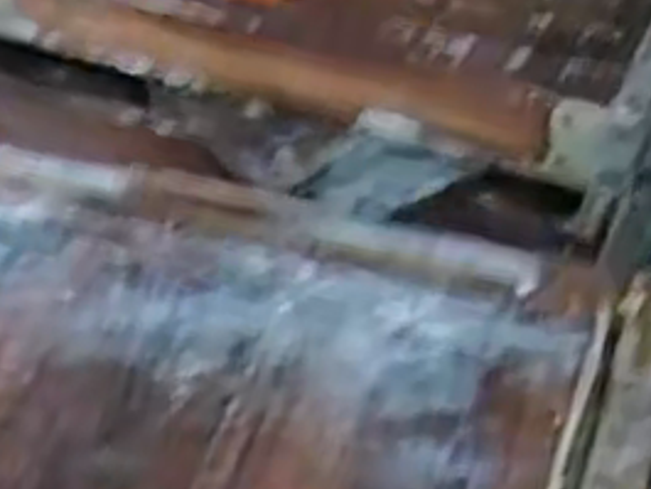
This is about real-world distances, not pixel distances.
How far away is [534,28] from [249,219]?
1.272ft

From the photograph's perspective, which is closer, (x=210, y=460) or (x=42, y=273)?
(x=210, y=460)

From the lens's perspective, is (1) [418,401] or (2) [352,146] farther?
(2) [352,146]

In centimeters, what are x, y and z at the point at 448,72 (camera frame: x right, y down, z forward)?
(8.5, -12.0, 100.8)

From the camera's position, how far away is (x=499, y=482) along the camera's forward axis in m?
0.720

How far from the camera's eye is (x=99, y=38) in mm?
1106

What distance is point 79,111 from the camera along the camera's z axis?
1164 millimetres

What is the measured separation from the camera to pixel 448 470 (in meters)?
0.728

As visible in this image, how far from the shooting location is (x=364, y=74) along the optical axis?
3.374 feet

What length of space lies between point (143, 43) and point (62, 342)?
359 millimetres

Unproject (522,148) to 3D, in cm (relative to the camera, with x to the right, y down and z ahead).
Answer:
(13.6, -6.6, 100.4)

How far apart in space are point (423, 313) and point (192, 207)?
150mm

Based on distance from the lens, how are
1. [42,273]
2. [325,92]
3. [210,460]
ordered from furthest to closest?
[325,92] → [42,273] → [210,460]

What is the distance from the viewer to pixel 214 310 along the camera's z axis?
82.3 cm

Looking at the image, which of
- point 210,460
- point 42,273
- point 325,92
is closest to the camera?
point 210,460

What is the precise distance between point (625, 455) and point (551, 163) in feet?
0.863

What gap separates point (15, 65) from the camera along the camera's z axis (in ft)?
3.922

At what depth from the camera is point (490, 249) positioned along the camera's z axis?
86.3 cm

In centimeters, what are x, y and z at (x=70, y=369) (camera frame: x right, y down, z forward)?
(-13.9, 6.8, 78.5)

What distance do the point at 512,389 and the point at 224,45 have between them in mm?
403

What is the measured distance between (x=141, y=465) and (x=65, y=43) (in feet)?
1.580

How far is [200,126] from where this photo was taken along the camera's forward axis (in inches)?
43.68
